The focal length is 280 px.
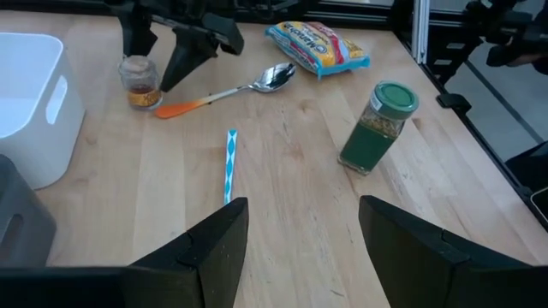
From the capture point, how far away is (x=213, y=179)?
0.30 meters

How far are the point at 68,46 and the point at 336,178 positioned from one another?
16.32 inches

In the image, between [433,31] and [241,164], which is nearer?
[241,164]

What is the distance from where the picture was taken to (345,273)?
0.871ft

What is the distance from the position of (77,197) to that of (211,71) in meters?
0.24

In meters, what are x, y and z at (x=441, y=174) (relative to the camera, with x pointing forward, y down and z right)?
(0.361, 0.023, 0.217)

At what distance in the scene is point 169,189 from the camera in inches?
11.32

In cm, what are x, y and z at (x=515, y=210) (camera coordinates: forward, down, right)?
(34.5, 6.7, 30.0)

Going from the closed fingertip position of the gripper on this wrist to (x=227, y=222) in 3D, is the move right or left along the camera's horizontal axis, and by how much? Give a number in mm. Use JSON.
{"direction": "left", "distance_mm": 24}

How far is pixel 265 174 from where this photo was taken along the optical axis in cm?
31.6

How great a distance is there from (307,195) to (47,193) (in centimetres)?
25.9

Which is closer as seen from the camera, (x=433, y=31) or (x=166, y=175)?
(x=166, y=175)

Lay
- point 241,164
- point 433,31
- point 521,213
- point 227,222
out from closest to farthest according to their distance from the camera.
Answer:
1. point 227,222
2. point 241,164
3. point 521,213
4. point 433,31

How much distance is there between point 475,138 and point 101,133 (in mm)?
514

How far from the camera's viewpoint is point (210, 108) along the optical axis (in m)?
0.36

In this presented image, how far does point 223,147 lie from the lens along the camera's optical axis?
0.33 meters

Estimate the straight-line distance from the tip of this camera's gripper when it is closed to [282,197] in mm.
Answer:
195

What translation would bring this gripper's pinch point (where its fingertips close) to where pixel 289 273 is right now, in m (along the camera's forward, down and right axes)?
(0.148, 0.089, 0.003)

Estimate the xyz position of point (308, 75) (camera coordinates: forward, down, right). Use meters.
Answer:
(0.438, -0.128, 0.051)

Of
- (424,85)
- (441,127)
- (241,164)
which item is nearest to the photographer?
(241,164)

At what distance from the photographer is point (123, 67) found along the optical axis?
1.007ft

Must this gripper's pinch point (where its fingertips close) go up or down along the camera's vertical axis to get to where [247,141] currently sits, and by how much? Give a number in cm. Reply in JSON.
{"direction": "up", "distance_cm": 3.8}

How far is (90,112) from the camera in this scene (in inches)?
12.91

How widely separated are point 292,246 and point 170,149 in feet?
0.57

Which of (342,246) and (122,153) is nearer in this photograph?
(342,246)

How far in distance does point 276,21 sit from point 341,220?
1.261ft

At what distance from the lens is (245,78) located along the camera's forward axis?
40.9 cm
